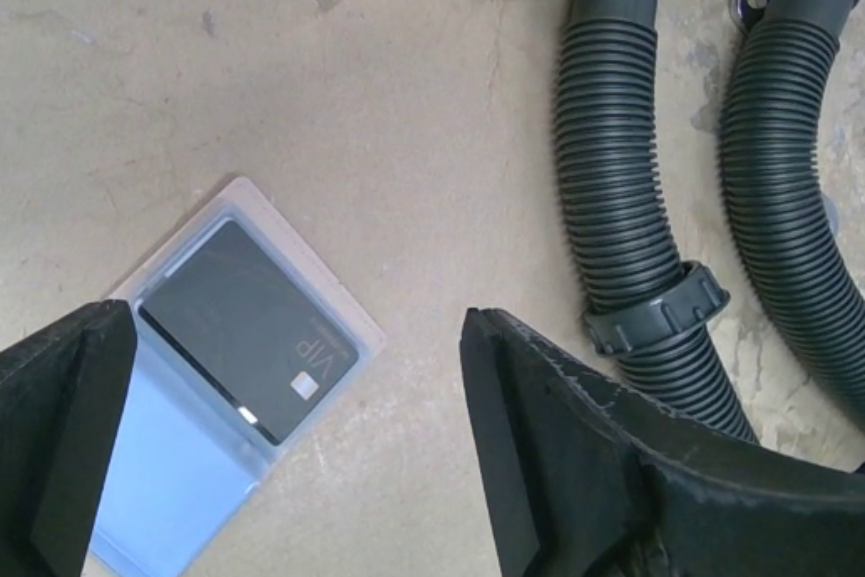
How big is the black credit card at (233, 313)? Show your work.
True span ≈ 8.8 cm
Opposite edges: (183, 263), (320, 400)
Apparent span = √((320 - 183)² + (400 - 263)²) = 194 px
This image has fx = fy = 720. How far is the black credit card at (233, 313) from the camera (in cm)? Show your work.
Distance = focal length × true span / apparent span = 720 × 8.8 / 194 = 32.7 cm
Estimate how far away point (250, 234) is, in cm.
31.9
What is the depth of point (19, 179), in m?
0.285
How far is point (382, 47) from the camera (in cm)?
34.8
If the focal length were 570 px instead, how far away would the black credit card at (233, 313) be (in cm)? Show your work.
Distance = focal length × true span / apparent span = 570 × 8.8 / 194 = 25.9 cm
